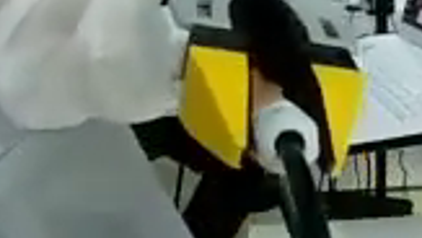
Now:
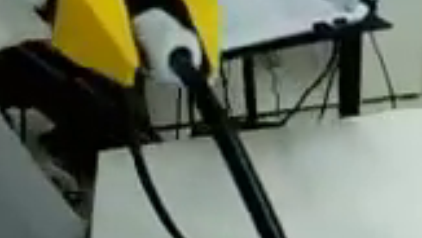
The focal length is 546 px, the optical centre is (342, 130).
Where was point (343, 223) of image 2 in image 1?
out of view
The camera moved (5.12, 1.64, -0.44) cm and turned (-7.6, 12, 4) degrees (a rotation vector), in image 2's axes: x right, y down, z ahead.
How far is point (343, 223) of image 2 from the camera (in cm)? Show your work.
In image 1: out of view, so can't triangulate
Estimated depth ≈ 51.8 cm
